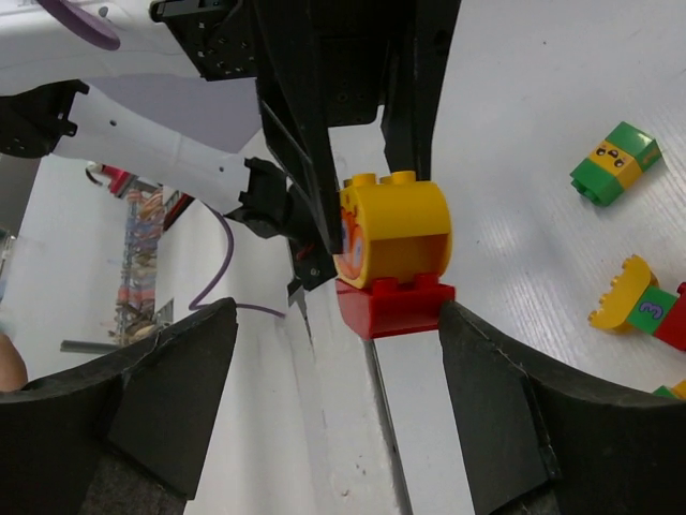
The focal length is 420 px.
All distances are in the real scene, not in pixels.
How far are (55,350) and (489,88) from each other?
2.223m

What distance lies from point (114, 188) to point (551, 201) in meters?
1.418

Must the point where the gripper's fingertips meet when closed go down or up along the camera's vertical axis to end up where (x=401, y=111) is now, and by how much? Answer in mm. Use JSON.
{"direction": "up", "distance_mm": 80}

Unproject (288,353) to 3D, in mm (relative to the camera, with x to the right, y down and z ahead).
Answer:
(-93, 146, 626)

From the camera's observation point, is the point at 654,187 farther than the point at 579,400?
Yes

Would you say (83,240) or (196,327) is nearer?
(196,327)

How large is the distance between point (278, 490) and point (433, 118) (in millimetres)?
563

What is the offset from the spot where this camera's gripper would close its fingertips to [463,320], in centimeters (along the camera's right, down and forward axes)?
(3.6, 0.0, -3.2)

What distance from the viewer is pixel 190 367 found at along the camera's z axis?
108mm

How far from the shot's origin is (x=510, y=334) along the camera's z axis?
396 mm

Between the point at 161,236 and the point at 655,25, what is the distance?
41.37 inches

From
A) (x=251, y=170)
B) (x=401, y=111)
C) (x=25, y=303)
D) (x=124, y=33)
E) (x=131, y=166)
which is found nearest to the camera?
(x=401, y=111)

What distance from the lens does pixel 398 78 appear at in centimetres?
18.1

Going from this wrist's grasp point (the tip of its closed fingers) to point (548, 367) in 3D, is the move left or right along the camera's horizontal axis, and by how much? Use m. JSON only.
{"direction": "right", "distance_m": 0.045}

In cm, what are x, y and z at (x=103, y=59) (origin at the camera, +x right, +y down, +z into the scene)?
(-17.8, -14.1, 29.9)

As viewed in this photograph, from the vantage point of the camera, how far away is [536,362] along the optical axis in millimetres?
88

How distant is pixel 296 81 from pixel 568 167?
0.332 meters

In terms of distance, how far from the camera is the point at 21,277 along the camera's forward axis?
2083 mm

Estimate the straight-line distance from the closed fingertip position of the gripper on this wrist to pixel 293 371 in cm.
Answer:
49.2

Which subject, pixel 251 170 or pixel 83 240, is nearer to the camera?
pixel 251 170

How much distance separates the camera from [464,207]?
468 millimetres

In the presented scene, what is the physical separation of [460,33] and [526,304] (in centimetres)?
36.5

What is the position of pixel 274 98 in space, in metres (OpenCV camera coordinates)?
(-0.035, -0.071, 0.190)

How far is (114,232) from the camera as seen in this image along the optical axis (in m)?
2.432

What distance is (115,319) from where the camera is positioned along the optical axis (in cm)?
210.5

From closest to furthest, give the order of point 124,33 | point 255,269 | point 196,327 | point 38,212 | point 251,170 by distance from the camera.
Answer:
point 196,327 → point 124,33 → point 251,170 → point 255,269 → point 38,212

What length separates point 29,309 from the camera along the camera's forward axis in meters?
2.006
